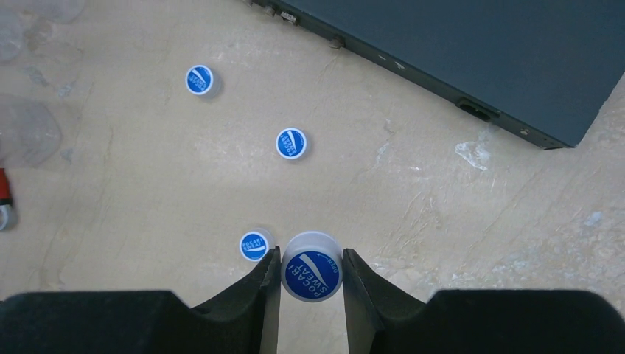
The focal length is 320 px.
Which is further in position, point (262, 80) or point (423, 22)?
point (262, 80)

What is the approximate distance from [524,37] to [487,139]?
0.276 ft

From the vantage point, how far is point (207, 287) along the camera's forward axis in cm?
32.6

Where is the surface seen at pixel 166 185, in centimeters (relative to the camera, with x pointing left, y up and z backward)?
(15.6, -0.5, -32.9)

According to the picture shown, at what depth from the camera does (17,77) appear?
1.155 ft

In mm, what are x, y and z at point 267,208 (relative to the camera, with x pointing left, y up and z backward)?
(50, -27, -314)

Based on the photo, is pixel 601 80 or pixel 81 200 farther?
pixel 81 200

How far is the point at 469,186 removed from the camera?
11.23 inches

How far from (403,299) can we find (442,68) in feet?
0.695

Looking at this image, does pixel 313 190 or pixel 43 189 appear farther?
pixel 43 189

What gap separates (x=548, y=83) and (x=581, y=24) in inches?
1.83

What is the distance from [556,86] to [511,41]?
0.046 m

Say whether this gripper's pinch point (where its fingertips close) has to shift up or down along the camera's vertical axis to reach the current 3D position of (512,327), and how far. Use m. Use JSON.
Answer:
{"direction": "up", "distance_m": 0.021}

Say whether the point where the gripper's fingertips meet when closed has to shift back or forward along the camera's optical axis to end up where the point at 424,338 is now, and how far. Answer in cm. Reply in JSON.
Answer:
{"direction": "back", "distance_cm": 10.3}

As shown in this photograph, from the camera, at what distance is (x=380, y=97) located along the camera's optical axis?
0.295 metres

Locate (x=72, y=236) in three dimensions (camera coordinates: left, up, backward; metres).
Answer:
(0.271, -0.061, -0.348)

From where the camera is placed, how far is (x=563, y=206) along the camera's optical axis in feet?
0.900

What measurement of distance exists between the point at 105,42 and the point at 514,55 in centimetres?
38.9

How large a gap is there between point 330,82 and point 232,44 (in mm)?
105

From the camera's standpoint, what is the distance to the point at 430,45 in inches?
9.65

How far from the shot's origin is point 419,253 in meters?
0.294

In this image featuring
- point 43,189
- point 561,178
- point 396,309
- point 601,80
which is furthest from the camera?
point 43,189

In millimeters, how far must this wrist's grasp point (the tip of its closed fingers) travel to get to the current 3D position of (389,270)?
173

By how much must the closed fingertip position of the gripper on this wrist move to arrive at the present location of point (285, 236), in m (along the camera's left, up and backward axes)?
(0.029, -0.018, -0.166)

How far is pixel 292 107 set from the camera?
0.307 meters

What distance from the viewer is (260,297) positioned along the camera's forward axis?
0.085 metres

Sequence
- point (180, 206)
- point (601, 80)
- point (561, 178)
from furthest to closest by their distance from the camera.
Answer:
point (180, 206), point (561, 178), point (601, 80)
